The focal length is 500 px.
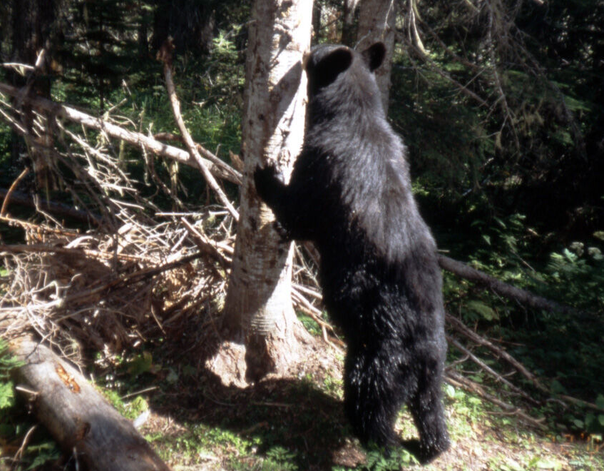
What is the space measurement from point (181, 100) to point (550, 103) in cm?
674

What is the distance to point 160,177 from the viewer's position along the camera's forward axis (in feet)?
26.7

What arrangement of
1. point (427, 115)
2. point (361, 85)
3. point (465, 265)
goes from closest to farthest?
point (361, 85) < point (465, 265) < point (427, 115)

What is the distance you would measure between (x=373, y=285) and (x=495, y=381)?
98.3 inches

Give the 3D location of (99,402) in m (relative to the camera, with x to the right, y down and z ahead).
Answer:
(-1.43, 1.18, 3.54)

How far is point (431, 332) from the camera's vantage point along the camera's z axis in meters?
3.51

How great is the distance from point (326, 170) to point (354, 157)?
0.72 ft

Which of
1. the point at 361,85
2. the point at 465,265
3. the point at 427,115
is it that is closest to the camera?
the point at 361,85

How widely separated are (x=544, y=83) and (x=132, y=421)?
590cm

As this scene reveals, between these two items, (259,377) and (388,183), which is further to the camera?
(259,377)

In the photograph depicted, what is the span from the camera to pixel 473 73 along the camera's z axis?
700 centimetres

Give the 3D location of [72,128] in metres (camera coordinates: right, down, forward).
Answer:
(-3.70, -1.72, 8.01)

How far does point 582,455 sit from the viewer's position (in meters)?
4.03

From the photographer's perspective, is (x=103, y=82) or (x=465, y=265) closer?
(x=465, y=265)

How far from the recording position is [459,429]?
13.6 ft

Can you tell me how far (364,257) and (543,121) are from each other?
4.68 meters

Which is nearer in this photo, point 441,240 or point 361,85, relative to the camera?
point 361,85

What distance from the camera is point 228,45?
33.6 feet

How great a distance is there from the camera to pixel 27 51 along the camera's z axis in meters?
6.36

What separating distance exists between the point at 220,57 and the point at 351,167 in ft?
25.0

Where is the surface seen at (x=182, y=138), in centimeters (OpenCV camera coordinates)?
(-118, -95, 487)

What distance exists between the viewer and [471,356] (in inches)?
191

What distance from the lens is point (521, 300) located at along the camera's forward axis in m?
5.04
